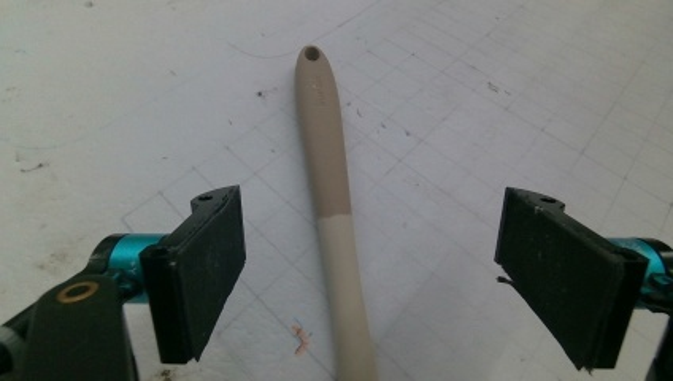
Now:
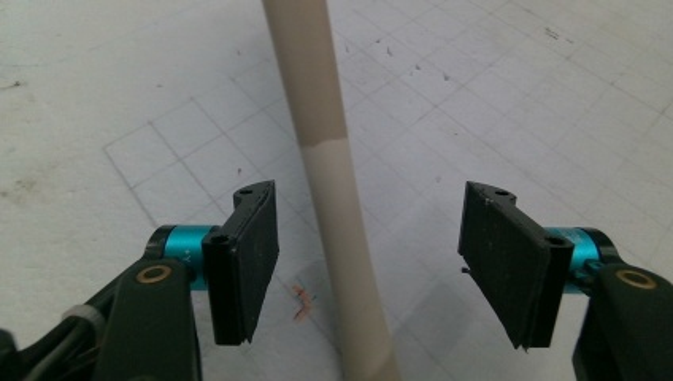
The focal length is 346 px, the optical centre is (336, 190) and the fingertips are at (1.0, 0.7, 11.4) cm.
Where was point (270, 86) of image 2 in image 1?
[259, 152]
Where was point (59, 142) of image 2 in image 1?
[83, 215]
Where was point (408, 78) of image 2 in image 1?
[376, 136]
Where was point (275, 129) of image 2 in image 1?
[267, 191]
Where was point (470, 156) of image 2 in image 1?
[430, 202]
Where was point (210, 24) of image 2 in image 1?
[203, 97]
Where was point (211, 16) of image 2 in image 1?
[204, 89]
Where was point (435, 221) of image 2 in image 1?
[404, 262]
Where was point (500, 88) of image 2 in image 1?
[452, 139]
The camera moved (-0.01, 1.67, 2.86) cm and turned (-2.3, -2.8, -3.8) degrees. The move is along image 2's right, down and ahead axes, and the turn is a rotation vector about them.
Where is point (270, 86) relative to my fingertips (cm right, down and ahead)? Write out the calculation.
Match in image 1: (259, 152)
Lens distortion: small
With the camera's turn undone = (259, 152) rotated by (2.3, 2.8, 3.8) degrees = (279, 134)
Parallax in y = 134 − 86 = 48 px
Pixels from centre = 134 − 190 = -56 px
Depth = (focal length × move down − pixels from centre × move ahead) / parallax = (346 × 1.67 − (-56) × 2.86) / 48 = (577.82 − (-160.16)) / 48 = 737.98 / 48 = 15.4 cm
Right of the camera = (x − centre x) × depth / focal length = (270 − 336) × 15.4 / 346 = -2.9 cm
Down from the camera = (y − centre y) × depth / focal length = (86 − 190) × 15.4 / 346 = -4.6 cm
Offset = (right, down, depth) − fingertips = (-2.9, -4.6, 15.4) − (1.0, 0.7, 11.4) = (-3.9, -5.3, 4.0) cm
Between the fingers? no
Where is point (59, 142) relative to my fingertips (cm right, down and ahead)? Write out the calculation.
Match in image 1: (83, 215)
Lens distortion: small
With the camera's turn undone = (83, 215) rotated by (2.3, 2.8, 3.8) degrees = (108, 185)
Parallax in x = 108 − 59 = 49 px
Pixels from centre = 108 − 336 = -228 px
Depth = (focal length × move right − pixels from centre × move ahead) / parallax = (346 × (-0.01) − (-228) × 2.86) / 49 = (-3.46 − (-652.08)) / 49 = 648.62 / 49 = 13.2 cm
Right of the camera = (x − centre x) × depth / focal length = (59 − 336) × 13.2 / 346 = -10.6 cm
Down from the camera = (y − centre y) × depth / focal length = (142 − 190) × 13.2 / 346 = -1.8 cm
Offset = (right, down, depth) − fingertips = (-10.6, -1.8, 13.2) − (1.0, 0.7, 11.4) = (-11.6, -2.5, 1.8) cm
Between the fingers? no
